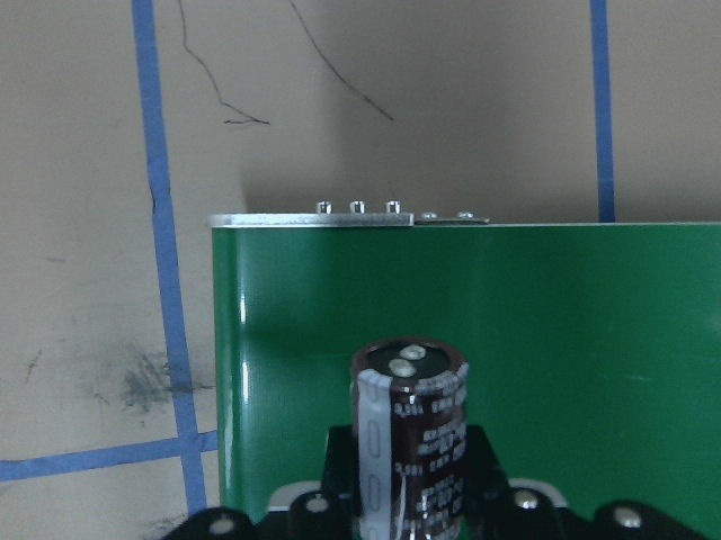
Operator: how far away is the spot at [199, 215] from the camera in this shot
Give it in mm.
Robot: 268 millimeters
Operator: The spot at [637, 233] is it farther from camera than the capacitor at [410, 433]? Reply YES or NO.
Robot: YES
Operator: Based on this photo, what's the distance between the capacitor at [410, 433] and the spot at [272, 344]? Give it in mm.
Robot: 96 millimeters
Operator: Need to know if the spot at [272, 344] is further from the camera than the spot at [178, 62]. Reply YES or NO.
Robot: NO
Operator: Of the two, the spot at [530, 302] and the spot at [320, 513], which is closest to the camera?
Robot: The spot at [320, 513]
Operator: So how far away from us is the spot at [224, 81] in this picture? Give it in mm.
Robot: 266 millimeters
